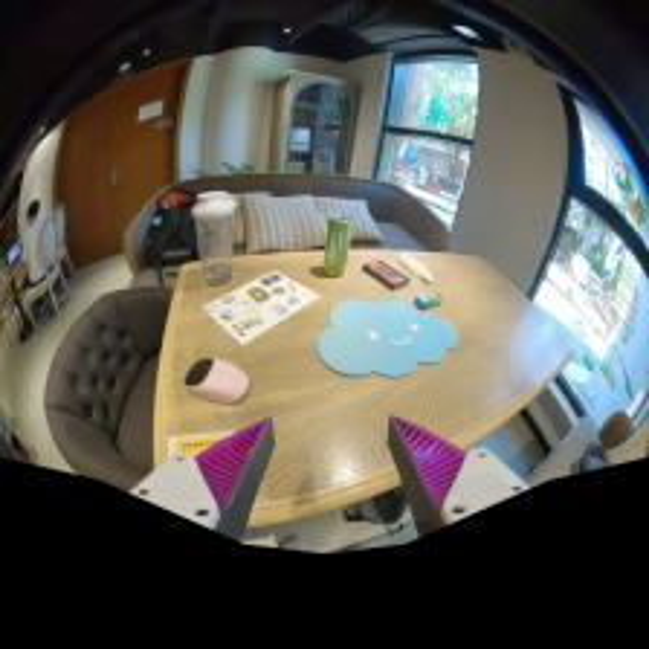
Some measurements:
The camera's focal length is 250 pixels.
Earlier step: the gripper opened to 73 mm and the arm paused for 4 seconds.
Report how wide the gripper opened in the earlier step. 73 mm
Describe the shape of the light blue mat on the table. It is shaped like a cloud with rounded, puffy edges.
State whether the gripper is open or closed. The gripper is open.
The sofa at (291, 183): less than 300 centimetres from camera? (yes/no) yes
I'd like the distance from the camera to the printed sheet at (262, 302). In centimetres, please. The camera is 53.0 centimetres from the printed sheet at (262, 302).
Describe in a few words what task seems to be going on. Handling or tidying items on a table
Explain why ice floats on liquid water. Ice floats because it is less dense than liquid water.
